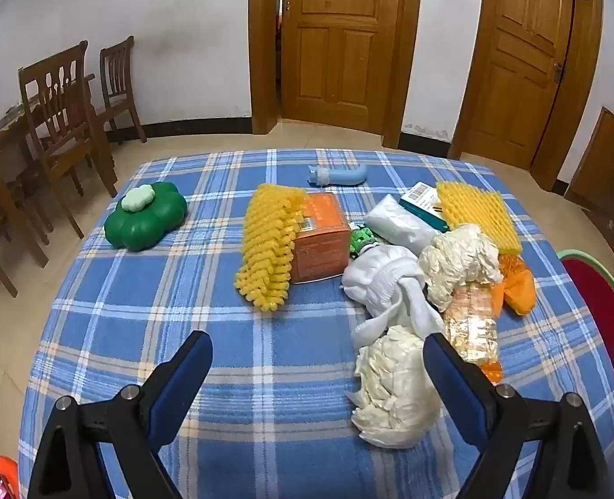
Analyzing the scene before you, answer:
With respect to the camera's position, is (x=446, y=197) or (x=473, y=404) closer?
(x=473, y=404)

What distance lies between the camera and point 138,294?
0.197m

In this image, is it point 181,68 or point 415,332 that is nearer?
point 415,332

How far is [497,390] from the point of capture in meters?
0.061

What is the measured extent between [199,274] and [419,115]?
1.692 m

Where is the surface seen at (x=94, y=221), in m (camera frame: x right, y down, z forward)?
(-1.159, -0.160, 1.154)

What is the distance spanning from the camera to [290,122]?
1913 millimetres

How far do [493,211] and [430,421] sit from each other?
211 mm

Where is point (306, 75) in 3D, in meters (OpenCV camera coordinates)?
(-0.018, -1.239, 1.675)

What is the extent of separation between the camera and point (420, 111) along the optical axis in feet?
4.680

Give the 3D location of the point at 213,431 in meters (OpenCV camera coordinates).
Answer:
(-0.057, 0.107, 0.129)

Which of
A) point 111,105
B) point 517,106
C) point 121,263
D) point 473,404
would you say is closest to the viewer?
point 473,404

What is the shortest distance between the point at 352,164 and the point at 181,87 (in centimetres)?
186.5

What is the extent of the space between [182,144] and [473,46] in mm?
2006

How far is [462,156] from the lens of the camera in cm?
164.6

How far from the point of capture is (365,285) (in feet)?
0.570

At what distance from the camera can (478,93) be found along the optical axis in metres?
1.250

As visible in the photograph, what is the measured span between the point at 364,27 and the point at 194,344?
6.329 ft

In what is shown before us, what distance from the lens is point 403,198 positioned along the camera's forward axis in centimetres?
25.9

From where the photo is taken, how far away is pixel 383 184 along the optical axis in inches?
12.15

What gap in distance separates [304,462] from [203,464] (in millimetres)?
59

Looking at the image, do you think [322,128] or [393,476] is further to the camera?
[322,128]

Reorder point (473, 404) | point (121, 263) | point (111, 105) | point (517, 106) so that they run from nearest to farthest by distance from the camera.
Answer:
point (473, 404) → point (121, 263) → point (517, 106) → point (111, 105)
